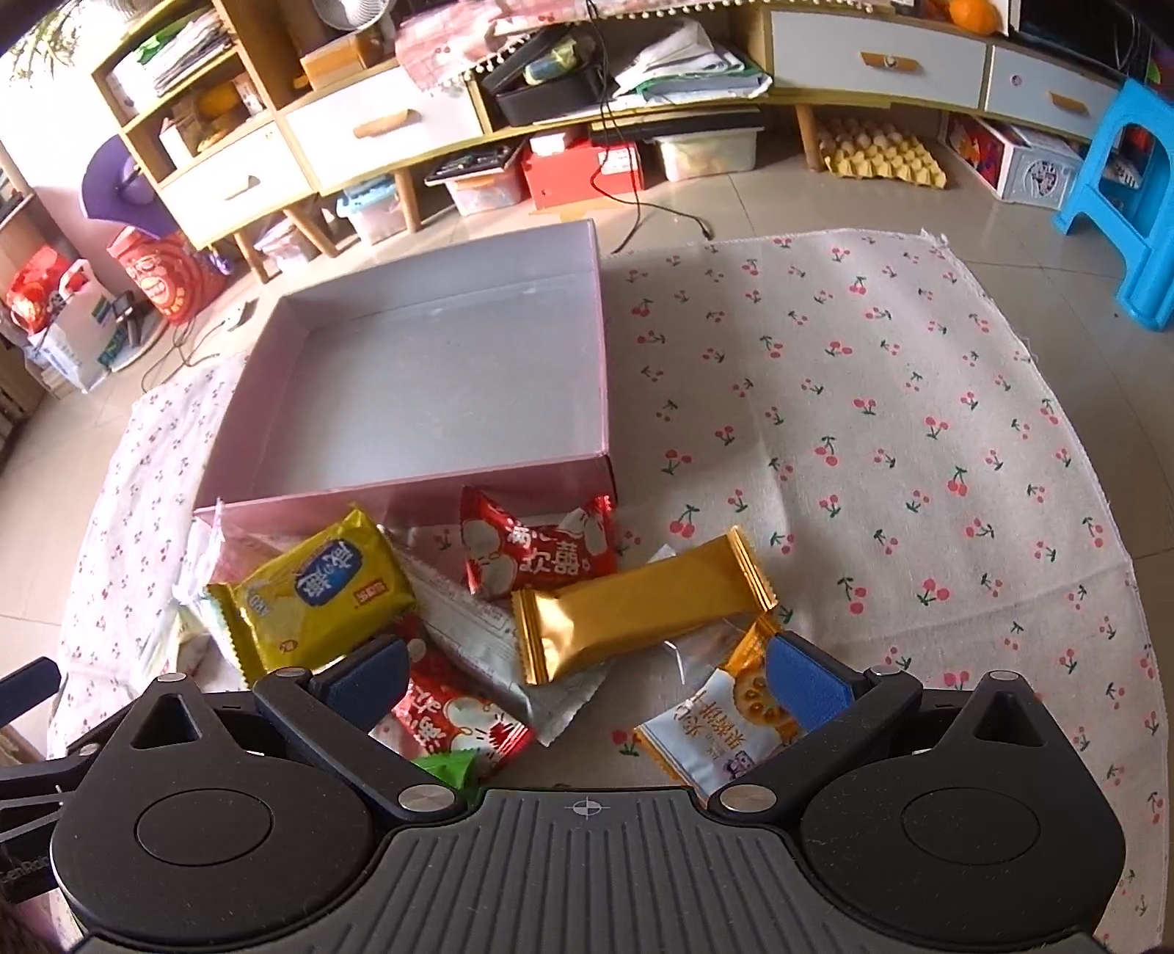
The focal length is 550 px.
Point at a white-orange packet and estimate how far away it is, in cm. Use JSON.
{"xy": [727, 727], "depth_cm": 19.6}
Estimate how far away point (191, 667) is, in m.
0.27
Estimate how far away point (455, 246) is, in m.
0.35
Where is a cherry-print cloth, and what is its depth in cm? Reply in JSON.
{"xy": [881, 412], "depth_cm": 27.2}
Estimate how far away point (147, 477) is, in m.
0.37
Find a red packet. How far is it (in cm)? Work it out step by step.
Location: (544, 551)
Edges: (462, 543), (615, 551)
Size in pixels = sqrt((615 - 462)^2 + (551 - 543)^2) = 153 px
True size: about 7.0 cm
Depth = focal length * true size / size in pixels = 550 * 7.0 / 153 = 25.2 cm
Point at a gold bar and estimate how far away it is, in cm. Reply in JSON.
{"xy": [639, 610], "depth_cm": 21.9}
